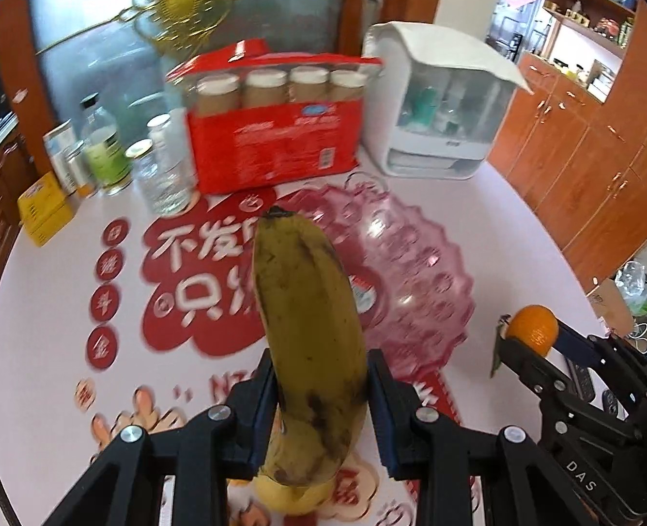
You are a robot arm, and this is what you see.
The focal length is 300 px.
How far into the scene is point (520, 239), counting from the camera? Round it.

51 centimetres

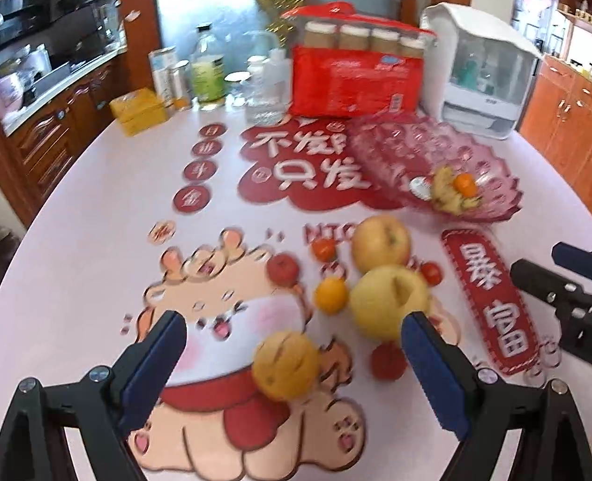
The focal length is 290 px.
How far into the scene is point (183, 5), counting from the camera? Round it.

48 centimetres

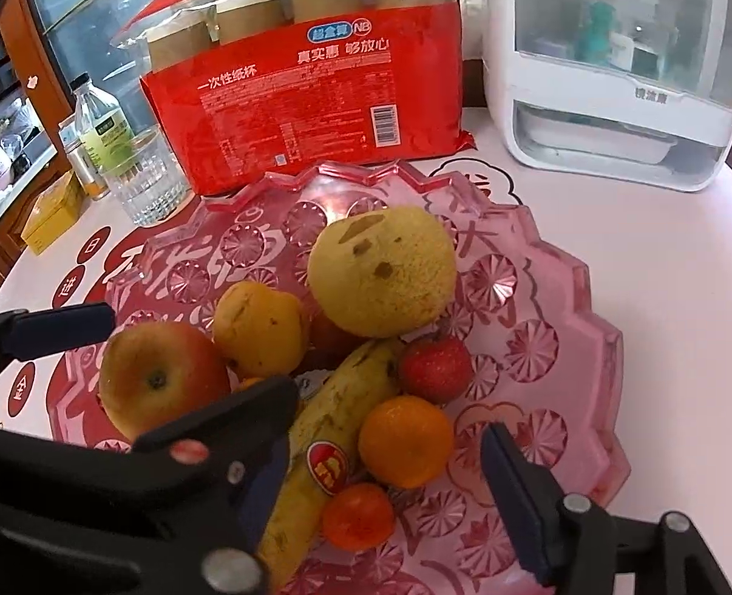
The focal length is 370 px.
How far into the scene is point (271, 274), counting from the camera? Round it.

24 centimetres

